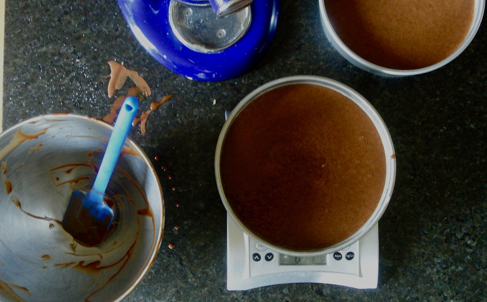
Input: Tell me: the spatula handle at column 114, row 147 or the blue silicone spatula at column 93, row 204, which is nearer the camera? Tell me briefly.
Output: The spatula handle is the nearer one.
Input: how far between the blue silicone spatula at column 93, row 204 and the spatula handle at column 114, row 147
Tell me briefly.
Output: They're about 13.5 centimetres apart.
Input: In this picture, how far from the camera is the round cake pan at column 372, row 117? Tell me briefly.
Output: The round cake pan at column 372, row 117 sits about 60.1 centimetres away.
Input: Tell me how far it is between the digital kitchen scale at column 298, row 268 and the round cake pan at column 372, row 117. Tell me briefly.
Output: It comes to 23.4 centimetres.
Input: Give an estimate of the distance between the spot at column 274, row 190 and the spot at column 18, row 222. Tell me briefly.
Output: Looks like 32.8 centimetres.
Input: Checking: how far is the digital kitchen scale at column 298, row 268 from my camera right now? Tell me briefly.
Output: Approximately 66.7 centimetres.
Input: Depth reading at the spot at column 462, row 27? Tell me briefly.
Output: It's roughly 67.1 centimetres from the lens.
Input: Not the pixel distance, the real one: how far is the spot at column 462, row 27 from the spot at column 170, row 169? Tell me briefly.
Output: 46.3 centimetres or so.
